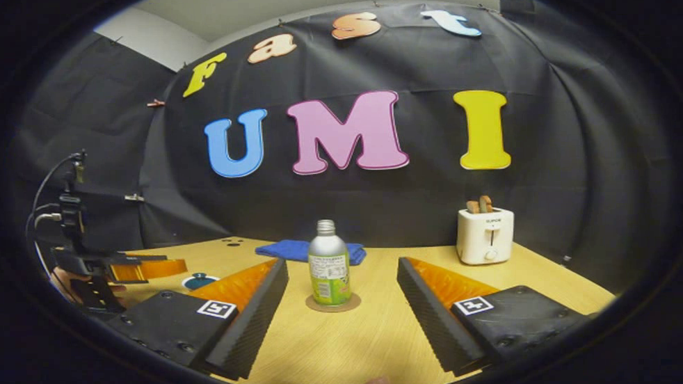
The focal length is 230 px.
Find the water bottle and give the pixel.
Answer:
(329, 272)

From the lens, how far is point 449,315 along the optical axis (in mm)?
73

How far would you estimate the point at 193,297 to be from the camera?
0.247ft

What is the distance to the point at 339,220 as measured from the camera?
0.781 meters

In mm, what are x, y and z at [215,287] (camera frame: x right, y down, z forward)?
(-65, 57, 97)

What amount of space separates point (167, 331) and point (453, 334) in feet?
0.338

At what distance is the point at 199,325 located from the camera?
2.24 inches

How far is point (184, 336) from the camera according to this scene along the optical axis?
0.047m

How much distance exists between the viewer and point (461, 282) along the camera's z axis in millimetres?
103

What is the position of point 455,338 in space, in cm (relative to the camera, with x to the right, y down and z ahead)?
(4.2, 5.9, 5.8)

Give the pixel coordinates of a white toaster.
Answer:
(485, 236)

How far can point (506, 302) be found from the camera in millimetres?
68

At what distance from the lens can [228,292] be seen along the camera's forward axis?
0.094m
